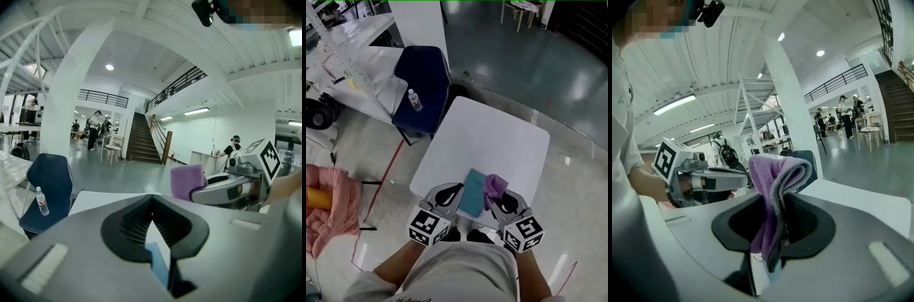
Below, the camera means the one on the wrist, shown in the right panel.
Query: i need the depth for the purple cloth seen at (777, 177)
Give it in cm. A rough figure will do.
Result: 10 cm.
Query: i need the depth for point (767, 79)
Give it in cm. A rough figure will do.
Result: 108 cm.
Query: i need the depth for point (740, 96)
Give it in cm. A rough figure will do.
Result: 125 cm.
